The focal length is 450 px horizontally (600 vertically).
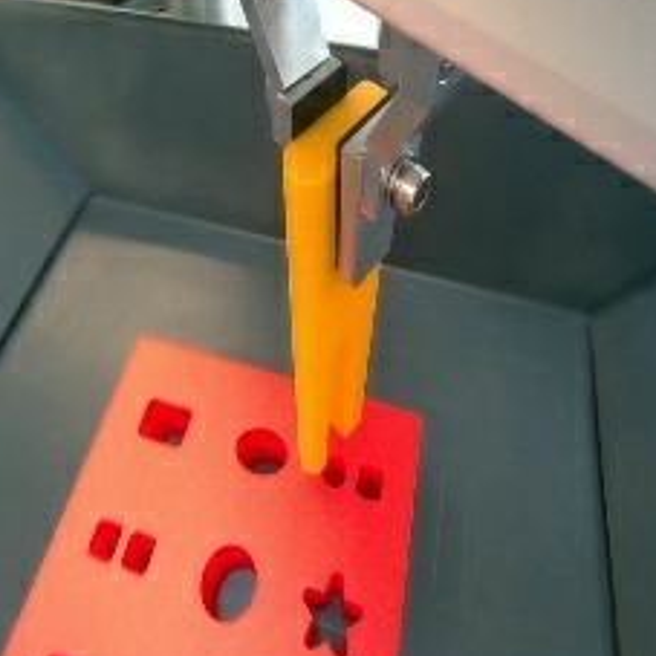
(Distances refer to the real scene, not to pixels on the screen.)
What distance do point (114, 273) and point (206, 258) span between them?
3.72 inches

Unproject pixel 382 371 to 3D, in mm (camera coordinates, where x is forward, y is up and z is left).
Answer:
(407, -29, -49)

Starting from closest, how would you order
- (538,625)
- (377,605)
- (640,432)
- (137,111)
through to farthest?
(377,605) → (538,625) → (640,432) → (137,111)

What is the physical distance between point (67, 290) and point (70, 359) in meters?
0.065

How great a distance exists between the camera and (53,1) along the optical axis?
0.388 m

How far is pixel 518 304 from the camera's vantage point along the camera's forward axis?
1.446ft

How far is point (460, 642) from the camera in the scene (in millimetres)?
314

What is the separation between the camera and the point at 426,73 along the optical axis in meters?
0.102

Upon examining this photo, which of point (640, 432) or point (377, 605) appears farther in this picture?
point (640, 432)

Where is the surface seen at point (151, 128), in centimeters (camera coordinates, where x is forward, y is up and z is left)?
(43.4, 14.7, 17.3)

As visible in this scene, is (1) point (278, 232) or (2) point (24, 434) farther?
(1) point (278, 232)

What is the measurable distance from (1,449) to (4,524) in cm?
5.2

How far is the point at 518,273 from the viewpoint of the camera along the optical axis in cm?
43.0

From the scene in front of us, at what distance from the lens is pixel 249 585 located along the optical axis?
0.320 meters

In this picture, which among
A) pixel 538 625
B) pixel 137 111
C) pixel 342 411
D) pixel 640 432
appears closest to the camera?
pixel 342 411

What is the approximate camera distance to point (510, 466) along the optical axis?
370 mm

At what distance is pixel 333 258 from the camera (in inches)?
5.90

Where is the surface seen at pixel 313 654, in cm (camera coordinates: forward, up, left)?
(26.7, -14.6, 0.9)

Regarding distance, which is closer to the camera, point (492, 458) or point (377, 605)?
point (377, 605)

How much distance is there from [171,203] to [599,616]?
46.9 cm

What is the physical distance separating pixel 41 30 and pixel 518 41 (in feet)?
1.572

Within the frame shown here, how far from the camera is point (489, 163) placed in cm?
38.7

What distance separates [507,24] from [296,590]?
27.1cm
